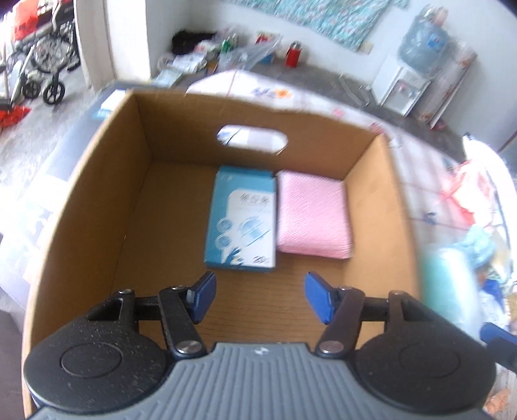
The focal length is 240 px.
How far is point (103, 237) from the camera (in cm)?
19.5
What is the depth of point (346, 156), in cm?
27.6
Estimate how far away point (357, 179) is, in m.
0.275
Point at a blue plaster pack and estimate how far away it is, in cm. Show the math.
Position in the image: (243, 207)
Endpoints: (209, 215), (275, 222)
Size in the image = sqrt((275 - 209)^2 + (222 - 215)^2) = 66 px
Physical size: about 7.3 cm
Distance from the camera = focal length * physical size / size in the image = 240 * 7.3 / 66 = 26.5 cm
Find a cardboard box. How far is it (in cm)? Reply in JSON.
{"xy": [131, 225], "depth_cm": 26.2}
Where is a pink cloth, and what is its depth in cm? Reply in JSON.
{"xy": [313, 210], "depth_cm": 27.6}
